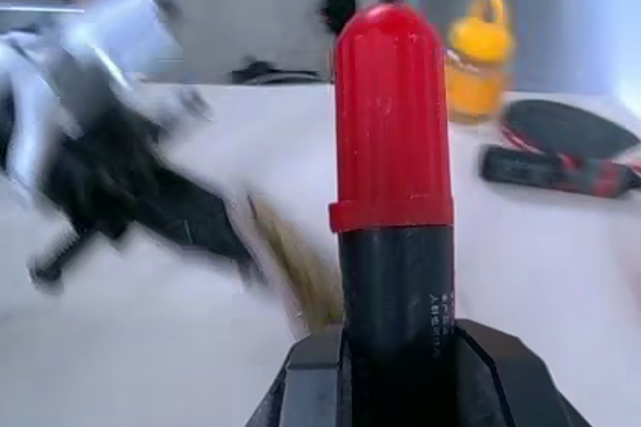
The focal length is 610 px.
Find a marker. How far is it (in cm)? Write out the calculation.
Pixel: (391, 212)
Opposite edges: (345, 335), (454, 332)
Apparent span = sqrt((454 - 345)^2 + (335 - 332)^2) = 109 px
Actual span ≈ 1.7 cm
Distance from the camera = focal length * actual span / apparent span = 610 * 1.7 / 109 = 9.5 cm
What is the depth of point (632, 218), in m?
0.55
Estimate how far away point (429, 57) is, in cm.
9.3
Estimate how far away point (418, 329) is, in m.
0.09
